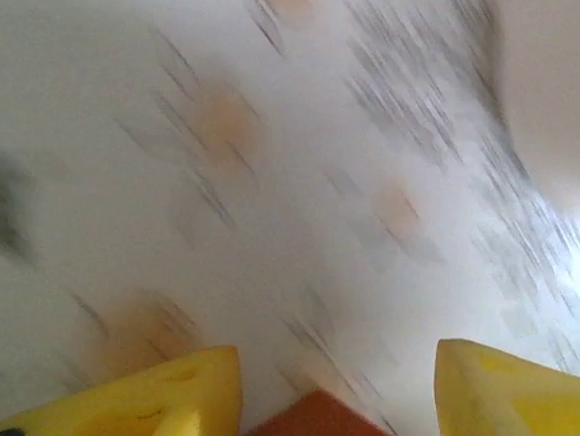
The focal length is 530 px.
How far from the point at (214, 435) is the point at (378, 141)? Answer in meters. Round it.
approx. 0.07 m

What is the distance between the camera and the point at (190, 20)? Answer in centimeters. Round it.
approx. 10 cm

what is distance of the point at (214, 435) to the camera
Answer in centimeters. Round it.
approx. 8 cm

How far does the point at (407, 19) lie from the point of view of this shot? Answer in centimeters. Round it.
approx. 12 cm

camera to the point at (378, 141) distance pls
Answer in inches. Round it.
approx. 4 in

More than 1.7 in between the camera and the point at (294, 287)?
yep

